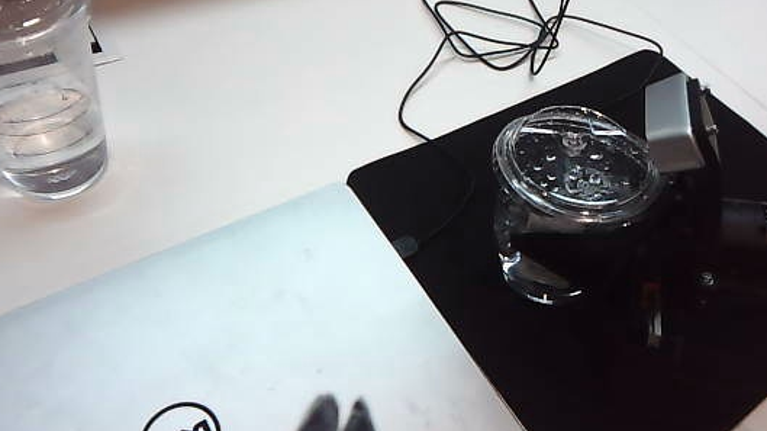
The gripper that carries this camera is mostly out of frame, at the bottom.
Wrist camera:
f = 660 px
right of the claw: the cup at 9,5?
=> no
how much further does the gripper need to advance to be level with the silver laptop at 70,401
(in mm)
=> 177 mm
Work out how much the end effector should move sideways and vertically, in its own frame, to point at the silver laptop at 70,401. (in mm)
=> 170 mm to the left and 201 mm down
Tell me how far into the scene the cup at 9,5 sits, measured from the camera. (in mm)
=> 359 mm
